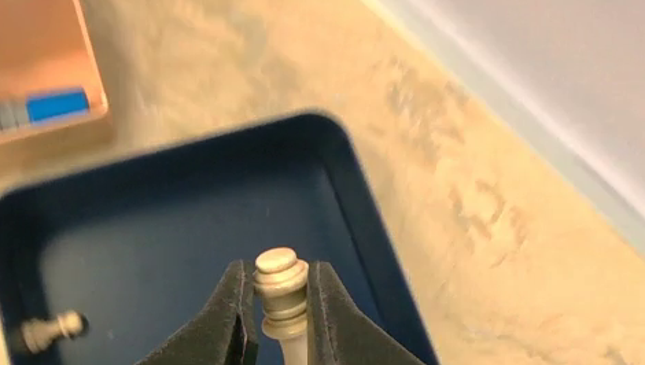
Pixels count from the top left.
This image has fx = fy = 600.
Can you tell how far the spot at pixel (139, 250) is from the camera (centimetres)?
roughly 32.4 cm

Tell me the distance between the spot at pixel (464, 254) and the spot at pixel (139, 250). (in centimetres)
roughly 19.4 cm

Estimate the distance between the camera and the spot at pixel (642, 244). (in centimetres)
roughly 40.2 cm

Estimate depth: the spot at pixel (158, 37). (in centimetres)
roughly 37.1 cm

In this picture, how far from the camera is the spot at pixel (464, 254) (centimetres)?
roughly 37.0 cm

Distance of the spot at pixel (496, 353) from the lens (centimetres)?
roughly 35.4 cm

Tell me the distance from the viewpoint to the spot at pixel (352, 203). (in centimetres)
roughly 33.7 cm

